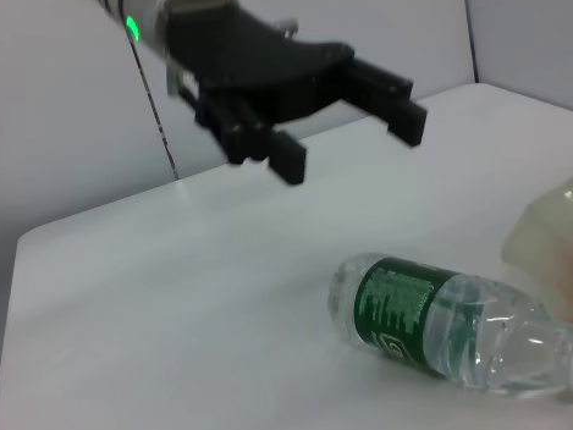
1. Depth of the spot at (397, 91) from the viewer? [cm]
About 38.2 cm.
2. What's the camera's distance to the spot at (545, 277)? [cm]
44.6 cm or so.
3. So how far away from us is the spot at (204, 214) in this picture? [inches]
30.3 in from the camera.
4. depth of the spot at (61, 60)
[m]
Approximately 0.809 m.
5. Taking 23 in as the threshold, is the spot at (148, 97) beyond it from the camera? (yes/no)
Yes
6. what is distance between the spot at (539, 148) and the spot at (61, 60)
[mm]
My estimate is 506 mm.
